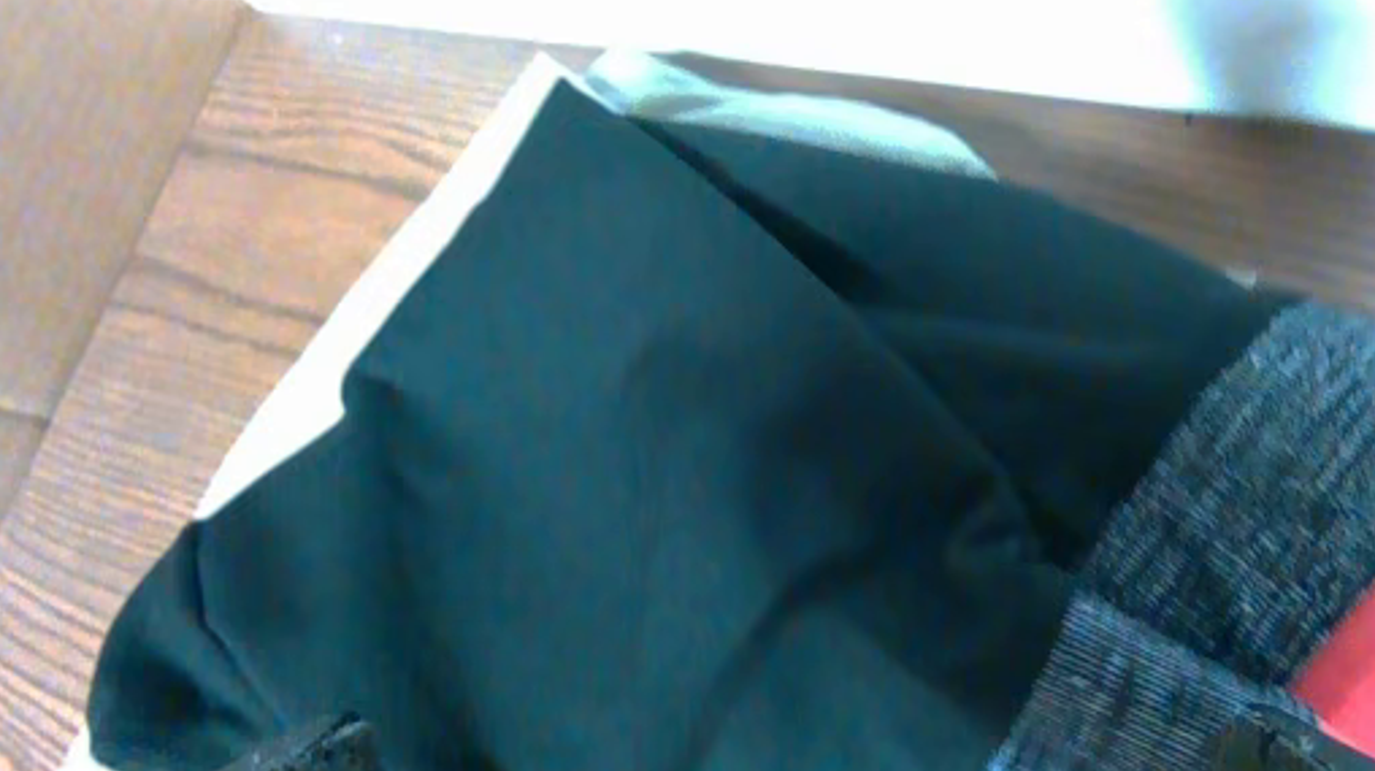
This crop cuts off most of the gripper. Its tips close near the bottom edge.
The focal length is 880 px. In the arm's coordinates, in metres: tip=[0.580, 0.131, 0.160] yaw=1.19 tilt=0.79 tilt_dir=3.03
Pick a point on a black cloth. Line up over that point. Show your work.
Black cloth: at (772, 388)
Going straight down, the gripper lands at: (912, 738)
Error right in the picture ~ -0.032 m
Error up in the picture ~ 0.080 m
Picture right, in the arm's axes = (cos(yaw), sin(yaw)) = (cos(1.19), sin(1.19)) = (0.372, 0.928)
Picture up, in the arm's axes = (-sin(yaw), cos(yaw)) = (-0.928, 0.372)
Move = error right * picture right + error up * picture up = -0.032 * (0.372, 0.928) + 0.080 * (-0.928, 0.372) = (-0.086, 0.000) m
New position = tip + move = (0.580, 0.131) + (-0.086, 0.000) = (0.494, 0.131) m
Distance to move = sqrt((-0.086)**2 + 0.000**2) = 0.086 m
Already lined up (within 0.02 m)? 0.086 >= 0.02, so no
